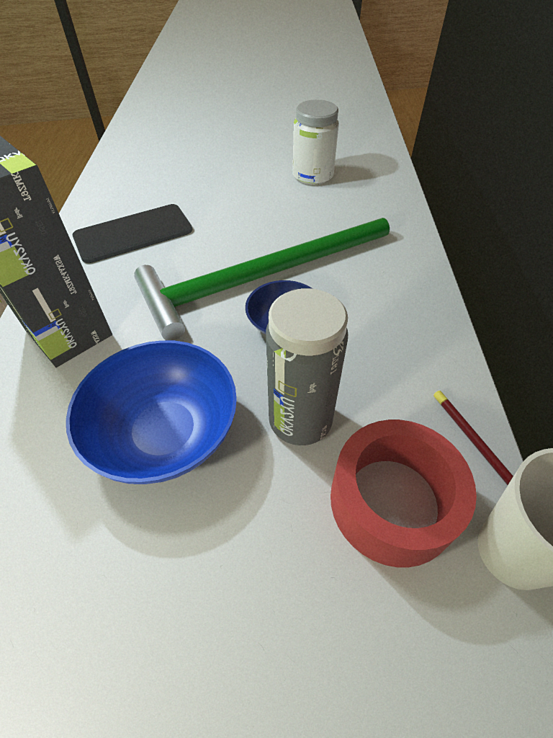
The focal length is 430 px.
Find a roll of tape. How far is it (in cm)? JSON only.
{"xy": [425, 462], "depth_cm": 37.0}
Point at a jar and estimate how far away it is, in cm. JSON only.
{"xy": [315, 141], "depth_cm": 63.3}
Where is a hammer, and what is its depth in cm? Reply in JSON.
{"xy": [243, 274], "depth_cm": 52.7}
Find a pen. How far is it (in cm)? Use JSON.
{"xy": [474, 437], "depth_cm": 40.1}
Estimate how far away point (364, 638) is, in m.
0.311
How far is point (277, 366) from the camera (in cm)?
32.2
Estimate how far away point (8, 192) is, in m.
0.335
